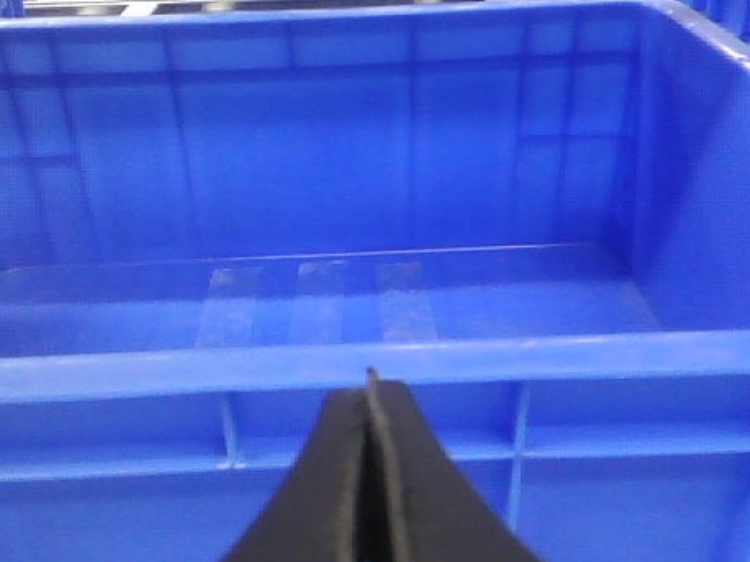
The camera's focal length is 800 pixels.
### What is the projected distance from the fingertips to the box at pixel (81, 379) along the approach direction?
The axial distance from the jaws to the box at pixel (81, 379) is 5.1 cm.

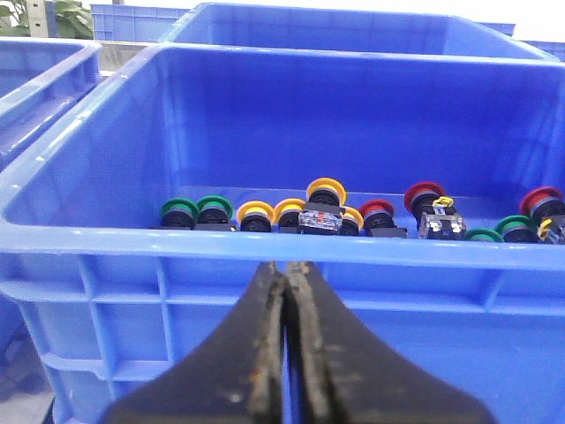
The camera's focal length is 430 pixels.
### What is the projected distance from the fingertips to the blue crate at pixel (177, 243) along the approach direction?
The axial distance from the jaws to the blue crate at pixel (177, 243) is 4.7 cm.

